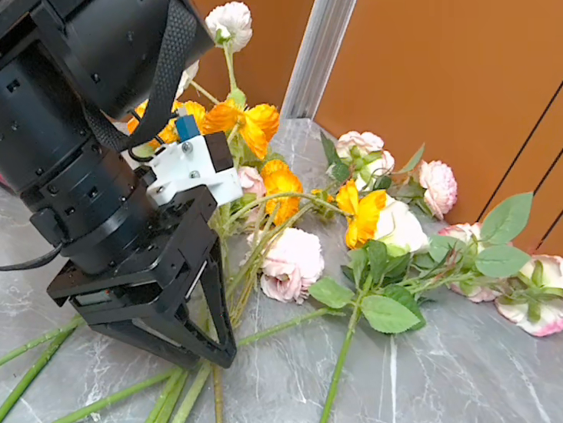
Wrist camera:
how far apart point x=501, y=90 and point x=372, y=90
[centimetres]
Just about 18.7 centimetres.
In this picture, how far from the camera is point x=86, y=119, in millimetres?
Close to 243 millimetres.
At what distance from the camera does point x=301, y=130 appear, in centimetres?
I'd say 81.8 centimetres.
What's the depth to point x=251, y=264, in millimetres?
447 millimetres.
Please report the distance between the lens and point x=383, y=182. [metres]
I'd say 0.677 metres.
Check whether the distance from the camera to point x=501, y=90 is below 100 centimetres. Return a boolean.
true
